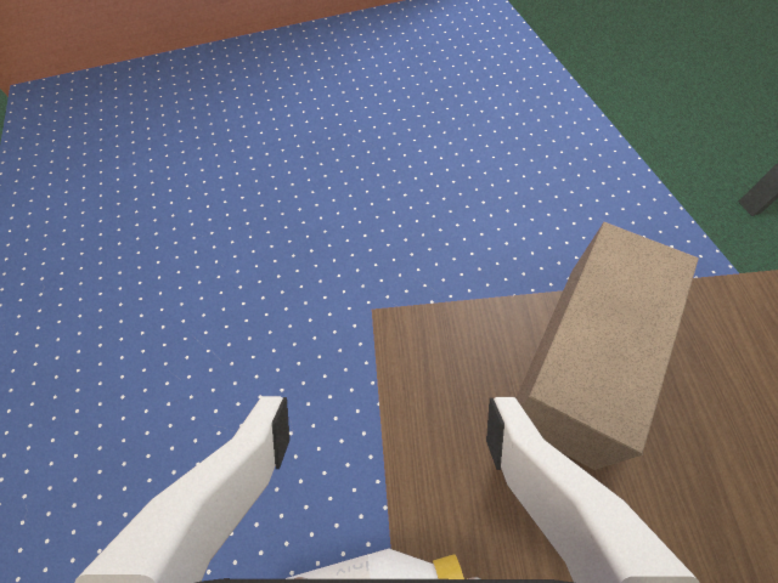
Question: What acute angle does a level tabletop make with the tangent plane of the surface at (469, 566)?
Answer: Roughly 0°.

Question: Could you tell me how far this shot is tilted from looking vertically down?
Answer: Roughly 29°.

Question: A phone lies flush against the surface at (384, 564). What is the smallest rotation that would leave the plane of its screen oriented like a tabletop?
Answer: Roughly 53°.

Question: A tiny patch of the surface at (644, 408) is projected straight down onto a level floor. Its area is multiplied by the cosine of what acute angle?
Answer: Roughly 0°.

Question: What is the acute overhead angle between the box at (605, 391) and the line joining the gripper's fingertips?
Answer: Roughly 60°.

